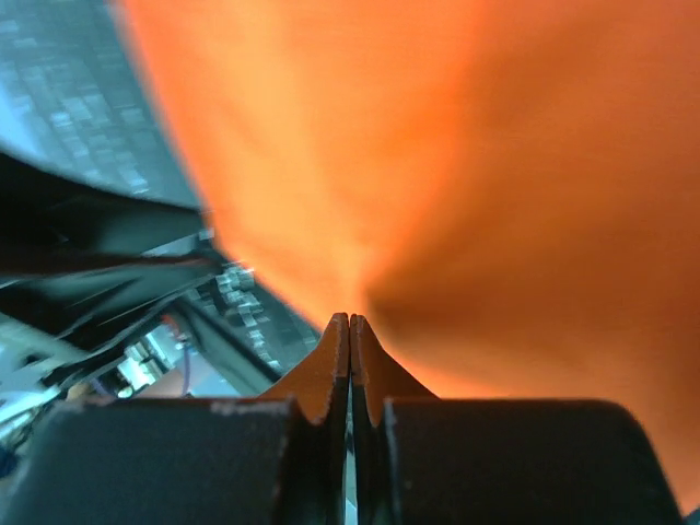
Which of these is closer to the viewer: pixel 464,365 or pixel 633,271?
pixel 633,271
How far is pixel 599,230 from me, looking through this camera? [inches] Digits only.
3.8
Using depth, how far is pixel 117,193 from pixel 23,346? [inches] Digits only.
3.4
